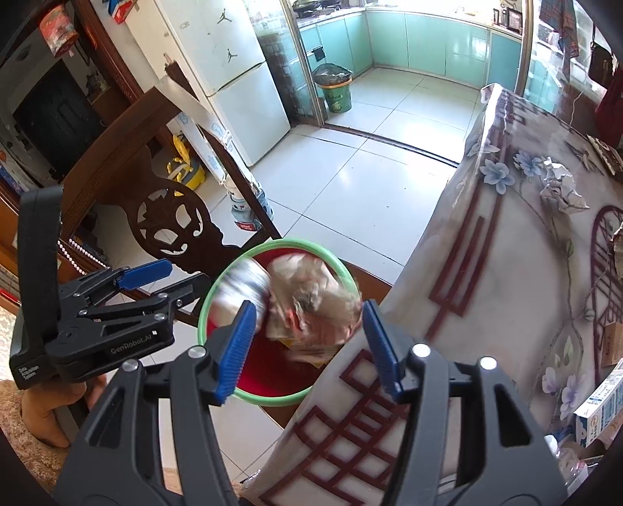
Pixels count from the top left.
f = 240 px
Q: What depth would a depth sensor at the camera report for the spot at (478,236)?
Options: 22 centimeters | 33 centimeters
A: 22 centimeters
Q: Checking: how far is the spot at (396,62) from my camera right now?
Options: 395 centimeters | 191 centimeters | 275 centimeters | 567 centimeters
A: 191 centimeters
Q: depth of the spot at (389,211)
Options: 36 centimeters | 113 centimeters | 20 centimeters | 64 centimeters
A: 113 centimeters
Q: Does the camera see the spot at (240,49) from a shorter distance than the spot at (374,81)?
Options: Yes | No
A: Yes
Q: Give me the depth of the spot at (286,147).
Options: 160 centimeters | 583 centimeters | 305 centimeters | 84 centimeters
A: 160 centimeters
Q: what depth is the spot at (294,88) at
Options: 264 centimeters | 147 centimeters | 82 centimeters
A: 147 centimeters
